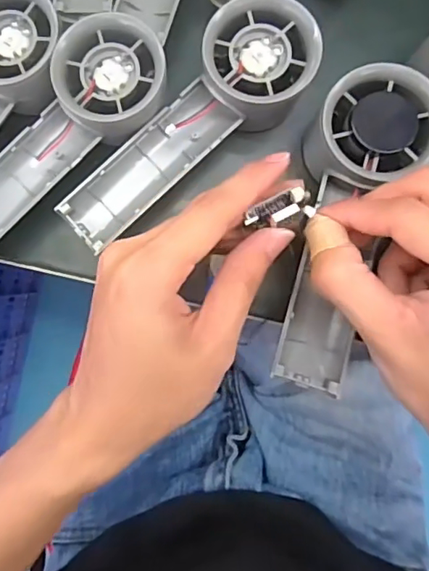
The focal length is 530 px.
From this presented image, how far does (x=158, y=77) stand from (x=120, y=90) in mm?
22

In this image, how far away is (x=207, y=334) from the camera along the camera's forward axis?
229 millimetres

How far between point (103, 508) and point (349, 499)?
0.19 m

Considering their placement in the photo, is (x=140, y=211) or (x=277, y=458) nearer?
(x=140, y=211)

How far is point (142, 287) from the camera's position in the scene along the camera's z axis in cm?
20.9

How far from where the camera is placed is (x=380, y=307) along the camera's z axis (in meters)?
0.23

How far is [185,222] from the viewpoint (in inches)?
8.46

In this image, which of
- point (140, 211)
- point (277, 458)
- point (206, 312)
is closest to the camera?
point (206, 312)

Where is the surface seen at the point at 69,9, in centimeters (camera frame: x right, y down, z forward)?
(-8.2, -15.8, 27.2)

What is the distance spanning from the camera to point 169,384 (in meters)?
0.23

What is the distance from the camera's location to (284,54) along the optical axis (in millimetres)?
259

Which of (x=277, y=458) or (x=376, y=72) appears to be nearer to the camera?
(x=376, y=72)

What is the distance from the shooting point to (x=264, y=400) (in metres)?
0.45

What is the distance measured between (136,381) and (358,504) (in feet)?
0.92

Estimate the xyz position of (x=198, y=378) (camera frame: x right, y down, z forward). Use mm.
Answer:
(-8, 37, 231)

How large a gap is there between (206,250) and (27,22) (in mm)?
160

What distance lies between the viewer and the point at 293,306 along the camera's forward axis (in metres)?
0.28

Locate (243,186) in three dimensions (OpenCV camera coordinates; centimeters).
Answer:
(1.2, -4.3, 22.2)

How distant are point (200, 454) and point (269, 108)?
0.965ft

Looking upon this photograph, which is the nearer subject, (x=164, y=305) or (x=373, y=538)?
(x=164, y=305)

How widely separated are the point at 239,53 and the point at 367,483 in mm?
335

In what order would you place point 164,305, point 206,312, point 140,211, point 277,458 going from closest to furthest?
point 164,305
point 206,312
point 140,211
point 277,458

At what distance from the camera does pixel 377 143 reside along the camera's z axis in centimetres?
25.3
